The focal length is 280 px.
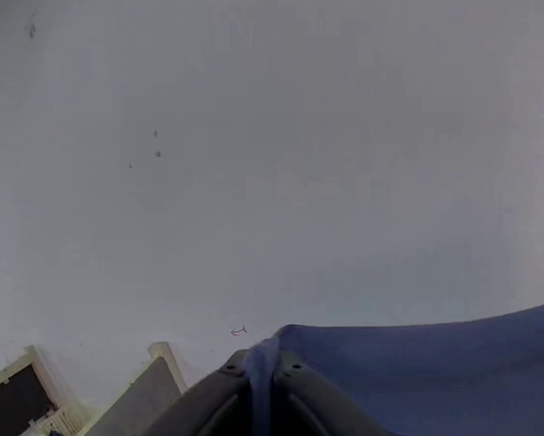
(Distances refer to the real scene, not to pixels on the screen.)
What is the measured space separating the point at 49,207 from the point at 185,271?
61.0cm

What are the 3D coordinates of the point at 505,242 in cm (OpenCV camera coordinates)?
(64.6, 5.3, 58.7)

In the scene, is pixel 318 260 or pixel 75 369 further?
pixel 75 369

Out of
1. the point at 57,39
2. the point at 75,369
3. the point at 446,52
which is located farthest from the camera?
the point at 75,369

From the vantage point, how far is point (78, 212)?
78.2cm

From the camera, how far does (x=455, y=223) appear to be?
61.0 cm

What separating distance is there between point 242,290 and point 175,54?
0.685 m

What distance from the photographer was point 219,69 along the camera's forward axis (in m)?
0.656

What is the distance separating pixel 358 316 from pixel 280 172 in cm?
42.3

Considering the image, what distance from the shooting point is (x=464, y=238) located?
2.000 ft

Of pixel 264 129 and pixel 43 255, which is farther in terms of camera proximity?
pixel 43 255

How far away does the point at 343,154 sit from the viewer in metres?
0.638

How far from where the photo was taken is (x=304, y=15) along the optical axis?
23.74 inches

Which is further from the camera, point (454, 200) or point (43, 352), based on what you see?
point (43, 352)

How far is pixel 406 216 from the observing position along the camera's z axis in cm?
63.0

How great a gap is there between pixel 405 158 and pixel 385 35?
32.6 centimetres

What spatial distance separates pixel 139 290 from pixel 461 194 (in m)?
0.951

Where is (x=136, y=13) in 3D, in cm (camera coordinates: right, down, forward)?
(-42.4, -67.1, 66.8)

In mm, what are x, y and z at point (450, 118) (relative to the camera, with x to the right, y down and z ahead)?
(447, -256, 580)

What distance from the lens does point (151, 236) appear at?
2.442ft

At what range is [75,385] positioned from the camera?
917mm

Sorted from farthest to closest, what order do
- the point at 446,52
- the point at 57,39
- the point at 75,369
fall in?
the point at 75,369, the point at 57,39, the point at 446,52

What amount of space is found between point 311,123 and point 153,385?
818mm
